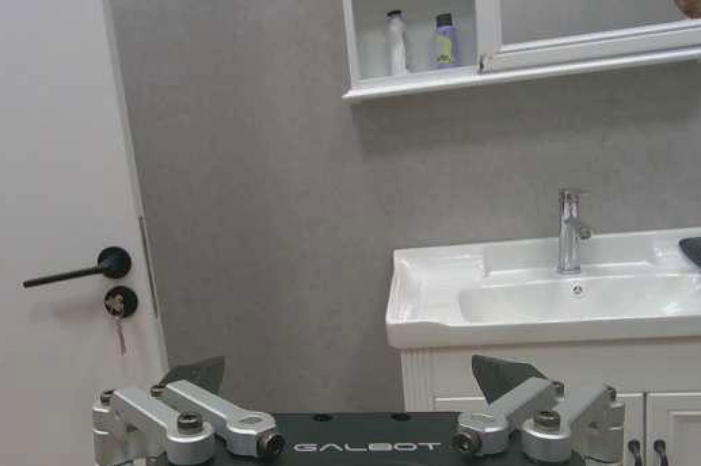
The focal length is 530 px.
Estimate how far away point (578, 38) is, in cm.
107.0
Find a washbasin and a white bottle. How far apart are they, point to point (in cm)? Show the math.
Washbasin: at (475, 294), depth ≈ 115.4 cm
White bottle: at (396, 44), depth ≈ 118.2 cm
Difference in the image plane ≈ 58.0 cm
Depth difference = 118.2 − 115.4 = 2.8 cm
Total distance = √(difference in the image plane² + depth difference²) = √(58.0² + 2.8²) = 58.1 cm
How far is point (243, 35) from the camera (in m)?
1.280
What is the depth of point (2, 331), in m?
0.925
